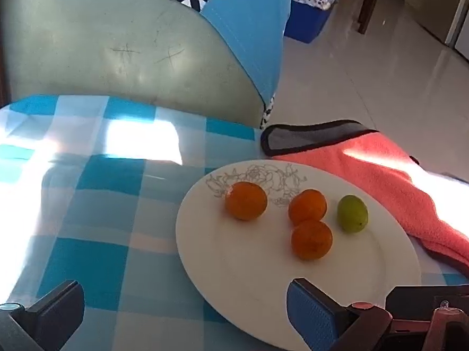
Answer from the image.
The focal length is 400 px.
**Question:** Turning the photo upside down by spinning it 180 degrees, on which side would the pink towel located at (366, 161) appear, left or right?
**Answer:** left

**Question:** If this photo were printed mirror-reversed across a two-page spread, which page would the tangerine located at (311, 204) be on, right or left?
**Answer:** left

**Question:** With pixel columns counted from the left edge, is the centre column minus the green fruit located at (352, 213)'s column negative or positive?
**Answer:** negative

